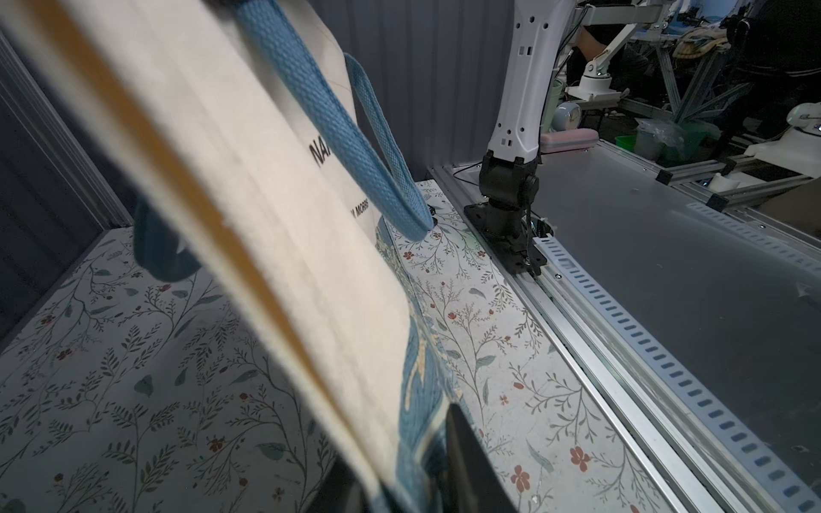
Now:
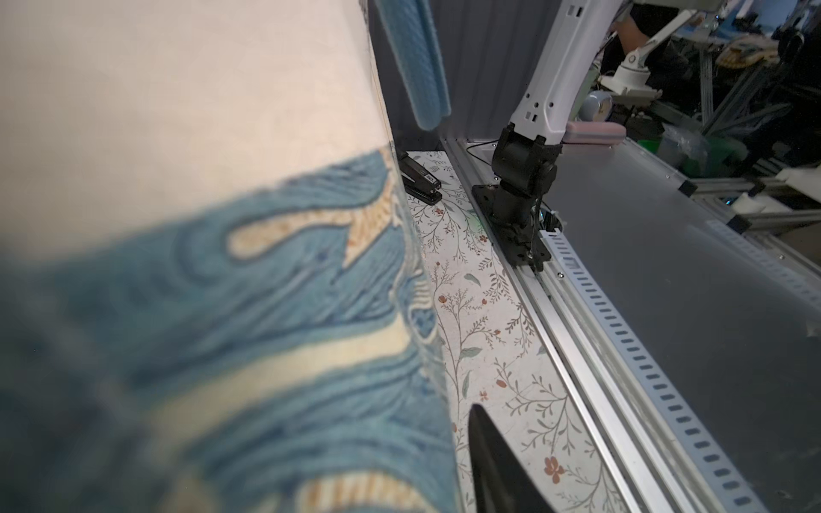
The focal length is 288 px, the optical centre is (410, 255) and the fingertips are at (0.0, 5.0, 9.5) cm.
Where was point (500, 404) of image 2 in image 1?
[520, 405]
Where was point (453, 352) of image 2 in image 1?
[469, 363]
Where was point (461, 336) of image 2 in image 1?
[474, 347]
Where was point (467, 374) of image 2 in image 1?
[485, 381]
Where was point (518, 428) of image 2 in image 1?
[540, 425]
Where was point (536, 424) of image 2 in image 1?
[557, 419]
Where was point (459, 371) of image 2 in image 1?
[477, 380]
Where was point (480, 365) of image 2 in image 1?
[496, 372]
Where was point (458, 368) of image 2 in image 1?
[476, 377]
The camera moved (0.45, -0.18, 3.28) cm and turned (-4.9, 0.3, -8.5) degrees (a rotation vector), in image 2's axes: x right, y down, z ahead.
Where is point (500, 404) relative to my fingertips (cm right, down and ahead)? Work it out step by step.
In image 1: (520, 405)
Lens distortion: small
Without the rotation = (520, 405) rotated by (4.9, -0.3, 8.5) degrees = (493, 388)
Shift in y = 388 - 404 = -16 px
Pixels from centre = 388 - 255 = 133 px
Depth = (focal length · move down - pixels from centre · move ahead) / shift = (288 · (-0.18) - 133 · 3.28) / (-16) = (-51.84 - 436.24) / (-16) = -488.08 / (-16) = 30.5 cm
Right of the camera ≈ 9.5 cm
Down from the camera ≈ 14.8 cm
Offset = (right, down, depth) - fingertips = (9.5, 14.8, 30.5) - (0.0, 5.0, 9.5) = (9.5, 9.8, 21.0) cm
Would closing now pinch that exact spot? no
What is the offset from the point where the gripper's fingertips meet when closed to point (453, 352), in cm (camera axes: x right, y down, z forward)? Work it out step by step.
In image 1: (469, 363)
Lens distortion: small
Without the rotation = (469, 363) rotated by (4.9, -0.3, 8.5) degrees = (451, 343)
Shift in y = 343 - 352 = -9 px, too small to triangulate
Estimated depth ≈ 33.8 cm
Right of the camera ≈ 5.0 cm
Down from the camera ≈ 10.6 cm
Offset = (right, down, depth) - fingertips = (5.0, 10.6, 33.8) - (0.0, 5.0, 9.5) = (5.0, 5.6, 24.3) cm
Would closing now pinch that exact spot? no
